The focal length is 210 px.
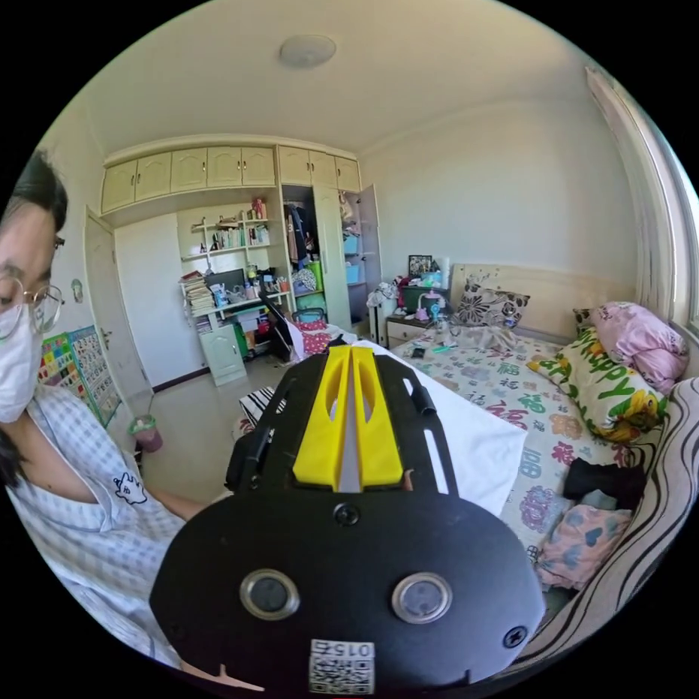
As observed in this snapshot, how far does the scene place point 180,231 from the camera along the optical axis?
1.913m

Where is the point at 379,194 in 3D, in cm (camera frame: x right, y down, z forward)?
(43.8, -223.8, 255.7)

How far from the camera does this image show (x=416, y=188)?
7.037 feet

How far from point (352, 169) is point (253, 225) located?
5.658 feet

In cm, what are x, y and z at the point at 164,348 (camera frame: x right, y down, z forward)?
(-242.3, -2.0, 212.3)

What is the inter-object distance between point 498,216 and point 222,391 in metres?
3.617

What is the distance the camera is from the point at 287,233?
235.9 cm

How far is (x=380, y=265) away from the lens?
2983 millimetres

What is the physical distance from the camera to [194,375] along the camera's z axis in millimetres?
2508

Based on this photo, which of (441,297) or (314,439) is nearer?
(314,439)

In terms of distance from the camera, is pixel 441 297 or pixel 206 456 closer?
pixel 206 456

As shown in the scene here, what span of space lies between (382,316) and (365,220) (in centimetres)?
164.0

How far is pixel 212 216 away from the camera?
2.097m

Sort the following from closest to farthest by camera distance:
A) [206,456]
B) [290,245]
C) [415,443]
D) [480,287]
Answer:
[415,443] < [206,456] < [480,287] < [290,245]

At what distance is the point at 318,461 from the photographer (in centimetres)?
6.2

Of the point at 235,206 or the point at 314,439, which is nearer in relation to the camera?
the point at 314,439

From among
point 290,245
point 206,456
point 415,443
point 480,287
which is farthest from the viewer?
point 290,245

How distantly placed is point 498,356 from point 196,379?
3459 mm

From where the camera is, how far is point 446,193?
1.922 m

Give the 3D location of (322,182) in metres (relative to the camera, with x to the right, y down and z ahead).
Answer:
(-0.358, -2.262, 2.323)

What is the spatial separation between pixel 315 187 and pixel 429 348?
8.150 feet

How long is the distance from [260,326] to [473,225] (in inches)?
113.84

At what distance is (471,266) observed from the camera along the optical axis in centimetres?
200.1
